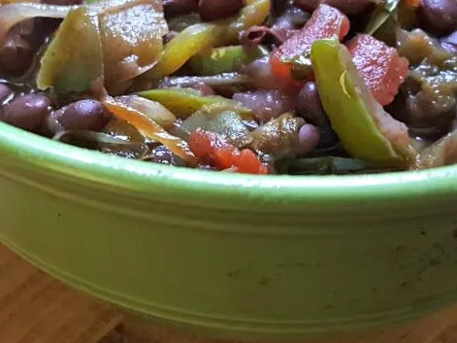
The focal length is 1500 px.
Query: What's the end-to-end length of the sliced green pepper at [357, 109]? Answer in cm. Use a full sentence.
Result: The longest visible dimension of the sliced green pepper at [357, 109] is 2.9 cm.
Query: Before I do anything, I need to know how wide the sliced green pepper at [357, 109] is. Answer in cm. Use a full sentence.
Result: The sliced green pepper at [357, 109] is approximately 1.0 cm in width.
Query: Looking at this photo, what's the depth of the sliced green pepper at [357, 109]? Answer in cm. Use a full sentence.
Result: Along the camera's viewing axis, the sliced green pepper at [357, 109] is 28.6 cm out.
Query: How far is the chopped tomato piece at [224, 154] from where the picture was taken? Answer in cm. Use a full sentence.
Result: The range from the camera to the chopped tomato piece at [224, 154] is 28.8 cm.
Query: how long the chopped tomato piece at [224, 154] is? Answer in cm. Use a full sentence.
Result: Tip to tip, the chopped tomato piece at [224, 154] measures about 1.7 cm.
